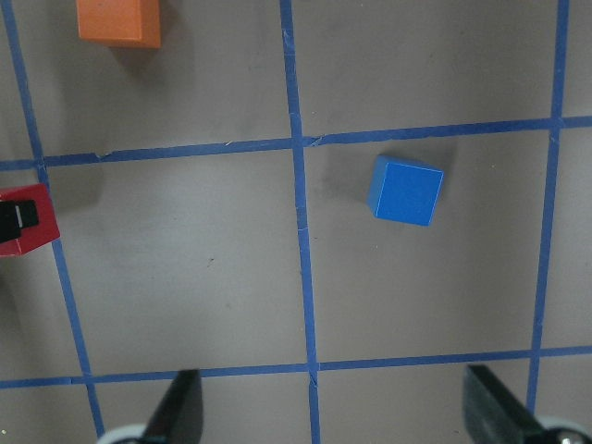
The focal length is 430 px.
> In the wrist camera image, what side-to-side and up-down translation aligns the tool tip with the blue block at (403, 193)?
right by 7.6 centimetres / up by 5.9 centimetres
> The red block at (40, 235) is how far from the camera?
roughly 36.1 centimetres
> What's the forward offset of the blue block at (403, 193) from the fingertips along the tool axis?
roughly 20.7 centimetres
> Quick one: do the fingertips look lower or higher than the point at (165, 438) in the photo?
higher
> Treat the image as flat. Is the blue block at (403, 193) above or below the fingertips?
above
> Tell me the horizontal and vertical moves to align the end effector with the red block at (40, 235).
left by 22.9 centimetres / up by 2.4 centimetres
